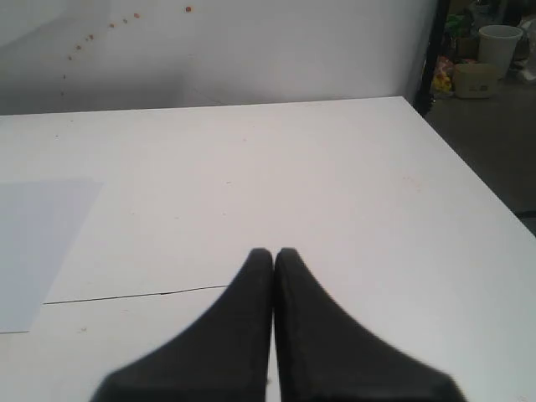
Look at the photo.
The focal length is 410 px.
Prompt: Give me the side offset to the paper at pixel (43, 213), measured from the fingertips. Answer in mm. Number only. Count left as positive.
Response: 236

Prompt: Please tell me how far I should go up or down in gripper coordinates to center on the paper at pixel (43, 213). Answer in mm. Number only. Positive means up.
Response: -110

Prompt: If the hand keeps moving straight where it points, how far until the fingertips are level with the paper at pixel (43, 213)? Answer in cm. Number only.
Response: 30.5

